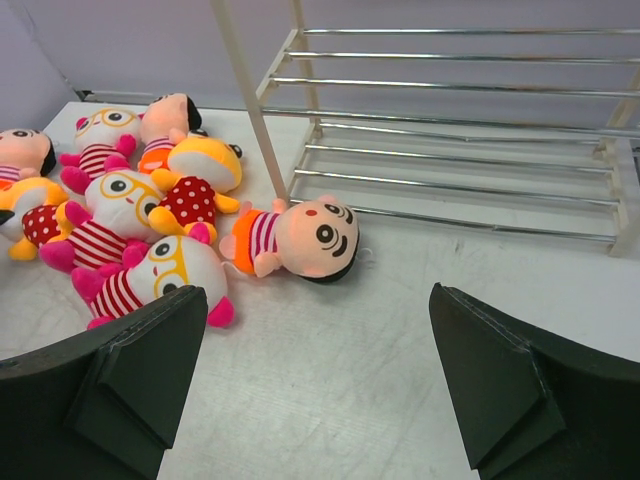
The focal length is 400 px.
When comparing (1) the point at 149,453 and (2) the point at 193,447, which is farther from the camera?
(2) the point at 193,447

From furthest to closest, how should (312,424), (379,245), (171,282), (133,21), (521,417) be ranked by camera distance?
1. (133,21)
2. (379,245)
3. (171,282)
4. (312,424)
5. (521,417)

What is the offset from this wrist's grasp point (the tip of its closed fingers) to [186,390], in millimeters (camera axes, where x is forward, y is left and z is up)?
(-19, 41, -32)

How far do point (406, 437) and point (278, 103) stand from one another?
0.623 metres

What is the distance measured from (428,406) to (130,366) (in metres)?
0.400

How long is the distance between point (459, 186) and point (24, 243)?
26.19 inches

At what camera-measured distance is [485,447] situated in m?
0.100

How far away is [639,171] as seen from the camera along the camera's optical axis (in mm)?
575

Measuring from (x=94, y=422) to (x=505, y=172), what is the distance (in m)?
0.618

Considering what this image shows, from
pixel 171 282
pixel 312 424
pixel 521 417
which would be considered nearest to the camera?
pixel 521 417

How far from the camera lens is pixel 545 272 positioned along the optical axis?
49.1 cm

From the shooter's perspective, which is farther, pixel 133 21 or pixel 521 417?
pixel 133 21

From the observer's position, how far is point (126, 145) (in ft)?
2.246

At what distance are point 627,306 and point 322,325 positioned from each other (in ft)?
1.176

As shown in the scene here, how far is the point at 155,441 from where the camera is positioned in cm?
10.7

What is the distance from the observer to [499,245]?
1.717ft

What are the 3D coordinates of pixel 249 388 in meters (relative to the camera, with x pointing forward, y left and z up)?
(0.465, 0.081, -0.178)

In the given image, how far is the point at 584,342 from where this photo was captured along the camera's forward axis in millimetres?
438

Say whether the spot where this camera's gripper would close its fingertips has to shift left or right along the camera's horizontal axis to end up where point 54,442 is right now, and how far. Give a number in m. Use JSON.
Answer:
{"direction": "left", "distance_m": 0.043}

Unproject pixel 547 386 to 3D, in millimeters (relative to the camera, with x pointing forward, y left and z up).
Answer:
(72, -43, -27)

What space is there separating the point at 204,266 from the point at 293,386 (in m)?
0.182

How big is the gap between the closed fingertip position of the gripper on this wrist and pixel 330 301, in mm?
371

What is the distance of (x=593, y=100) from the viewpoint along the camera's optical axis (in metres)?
0.603

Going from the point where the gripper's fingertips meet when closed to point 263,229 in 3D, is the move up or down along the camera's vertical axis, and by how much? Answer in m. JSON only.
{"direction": "up", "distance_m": 0.030}

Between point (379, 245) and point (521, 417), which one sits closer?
point (521, 417)

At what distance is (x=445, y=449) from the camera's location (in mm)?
400

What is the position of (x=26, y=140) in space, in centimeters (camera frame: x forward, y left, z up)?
(69.5, 52.1, 17.5)
